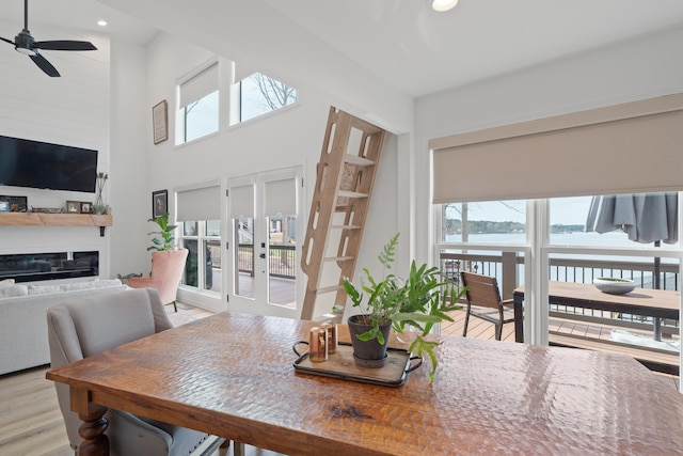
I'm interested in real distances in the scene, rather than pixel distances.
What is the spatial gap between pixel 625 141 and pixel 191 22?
267 cm

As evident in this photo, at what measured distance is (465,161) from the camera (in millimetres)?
2785

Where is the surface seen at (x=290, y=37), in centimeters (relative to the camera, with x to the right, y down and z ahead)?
(-29, -111, 191)

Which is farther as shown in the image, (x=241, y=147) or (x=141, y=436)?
(x=241, y=147)

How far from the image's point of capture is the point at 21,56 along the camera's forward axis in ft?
16.4

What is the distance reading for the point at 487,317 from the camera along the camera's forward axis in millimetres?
2918

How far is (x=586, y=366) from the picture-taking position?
3.67ft

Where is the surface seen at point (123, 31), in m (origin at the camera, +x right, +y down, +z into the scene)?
(-3.98, -3.58, 5.99)

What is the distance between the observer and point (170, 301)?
5.02 metres

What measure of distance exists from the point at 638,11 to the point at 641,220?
1.28 meters

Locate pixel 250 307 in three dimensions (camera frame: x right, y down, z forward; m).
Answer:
(-1.29, 1.12, 4.66)

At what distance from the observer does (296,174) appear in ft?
13.0

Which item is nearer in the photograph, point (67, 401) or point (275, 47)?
point (67, 401)

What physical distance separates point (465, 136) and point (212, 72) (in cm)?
435

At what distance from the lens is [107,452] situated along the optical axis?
122cm

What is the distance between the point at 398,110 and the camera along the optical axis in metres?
2.82

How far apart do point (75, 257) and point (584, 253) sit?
7011 millimetres

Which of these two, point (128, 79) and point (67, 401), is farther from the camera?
point (128, 79)

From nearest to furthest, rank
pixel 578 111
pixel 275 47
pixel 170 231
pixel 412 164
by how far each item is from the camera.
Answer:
1. pixel 275 47
2. pixel 578 111
3. pixel 412 164
4. pixel 170 231

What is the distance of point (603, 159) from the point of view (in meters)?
2.22

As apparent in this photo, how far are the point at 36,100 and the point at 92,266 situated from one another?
9.02 feet

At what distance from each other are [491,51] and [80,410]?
289 cm

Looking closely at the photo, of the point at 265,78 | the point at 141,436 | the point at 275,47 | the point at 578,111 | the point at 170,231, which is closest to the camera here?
the point at 141,436
